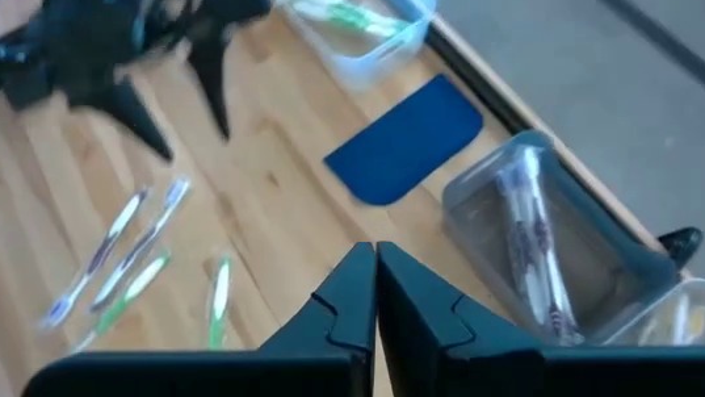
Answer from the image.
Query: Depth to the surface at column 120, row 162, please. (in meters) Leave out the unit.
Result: 0.563
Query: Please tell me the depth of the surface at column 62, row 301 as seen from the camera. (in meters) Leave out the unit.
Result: 0.504
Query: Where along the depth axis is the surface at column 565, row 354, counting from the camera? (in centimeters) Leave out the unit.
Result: 3.8
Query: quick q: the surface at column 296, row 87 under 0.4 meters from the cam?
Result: No
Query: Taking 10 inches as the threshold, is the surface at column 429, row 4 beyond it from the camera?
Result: Yes
